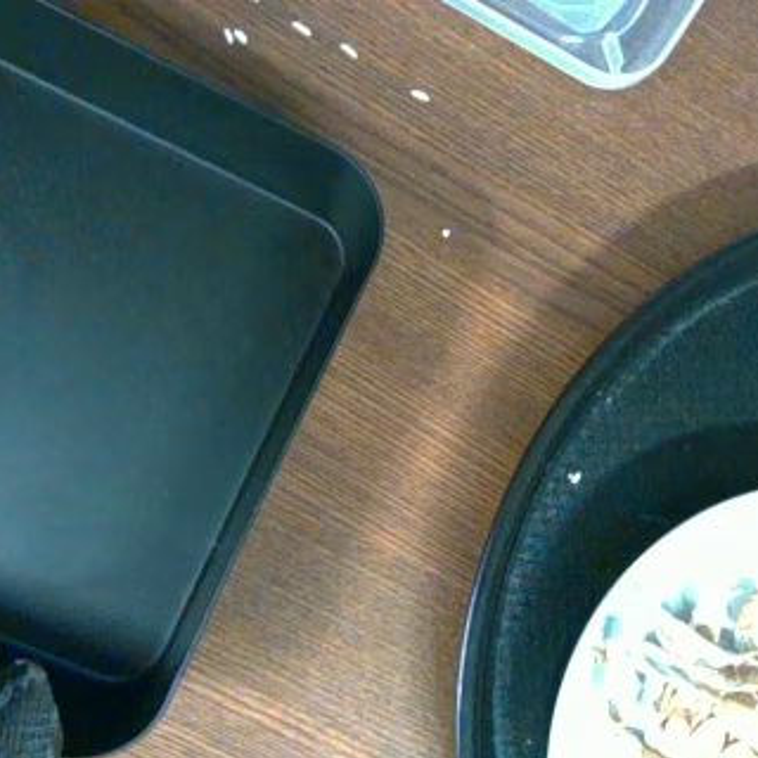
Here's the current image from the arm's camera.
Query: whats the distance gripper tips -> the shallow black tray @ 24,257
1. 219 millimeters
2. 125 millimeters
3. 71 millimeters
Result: 1.
